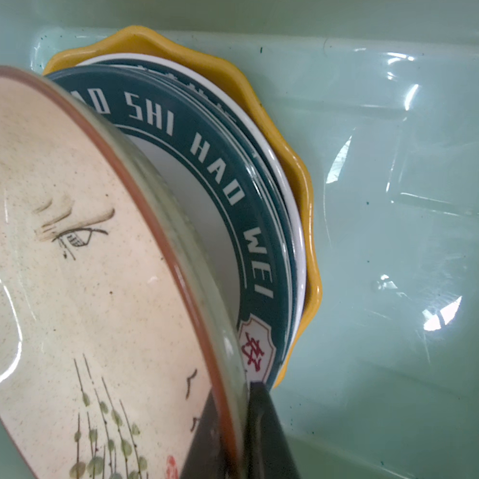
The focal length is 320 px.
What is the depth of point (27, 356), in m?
0.169
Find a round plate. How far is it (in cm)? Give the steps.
Position in the image: (207, 168)
Opposite edges: (115, 66), (289, 327)
Span in the image = √((289 − 115)² + (327 − 66)²) = 314 px
Actual span ≈ 12.4 cm
Distance = focal length × actual span / span in the image = 320 × 12.4 / 314 = 12.6 cm
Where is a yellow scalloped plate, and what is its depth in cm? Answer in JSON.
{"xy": [133, 40], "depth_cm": 14.6}
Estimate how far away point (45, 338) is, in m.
0.166
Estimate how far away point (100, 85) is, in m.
0.139
